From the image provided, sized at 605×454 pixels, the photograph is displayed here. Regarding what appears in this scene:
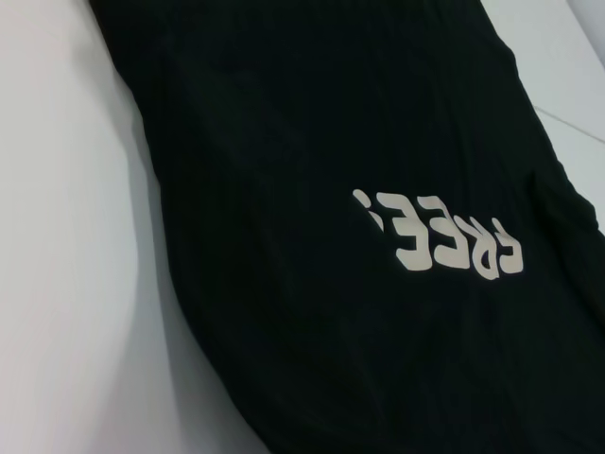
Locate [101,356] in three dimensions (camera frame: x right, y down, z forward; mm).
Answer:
(-66, 43, 198)

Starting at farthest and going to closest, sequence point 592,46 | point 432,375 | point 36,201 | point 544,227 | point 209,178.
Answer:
point 592,46 > point 544,227 > point 432,375 > point 209,178 > point 36,201

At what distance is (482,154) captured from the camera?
471mm

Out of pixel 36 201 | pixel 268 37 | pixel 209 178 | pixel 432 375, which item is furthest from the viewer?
pixel 268 37

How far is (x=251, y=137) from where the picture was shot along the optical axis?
11.13 inches

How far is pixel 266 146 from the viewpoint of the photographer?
290 millimetres

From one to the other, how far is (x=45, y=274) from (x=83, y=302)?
16 millimetres

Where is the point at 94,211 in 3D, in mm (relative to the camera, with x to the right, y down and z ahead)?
(-78, -7, 222)

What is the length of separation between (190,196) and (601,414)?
331 millimetres

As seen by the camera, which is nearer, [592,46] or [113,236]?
[113,236]

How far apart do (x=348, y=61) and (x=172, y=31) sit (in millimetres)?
154

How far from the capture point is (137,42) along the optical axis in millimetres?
268

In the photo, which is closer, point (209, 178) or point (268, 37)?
point (209, 178)

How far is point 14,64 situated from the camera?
23.1cm

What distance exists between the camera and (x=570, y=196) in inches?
20.84

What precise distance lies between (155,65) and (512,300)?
0.28 m

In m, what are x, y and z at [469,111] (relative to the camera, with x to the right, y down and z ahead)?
(0.147, -0.102, 0.494)

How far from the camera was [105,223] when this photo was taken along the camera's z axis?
8.77 inches

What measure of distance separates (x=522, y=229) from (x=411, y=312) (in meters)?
0.19

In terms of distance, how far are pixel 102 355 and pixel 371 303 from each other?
139mm

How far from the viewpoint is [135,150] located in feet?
0.82

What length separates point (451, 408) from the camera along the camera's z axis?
11.77 inches

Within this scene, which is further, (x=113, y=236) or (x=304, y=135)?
(x=304, y=135)
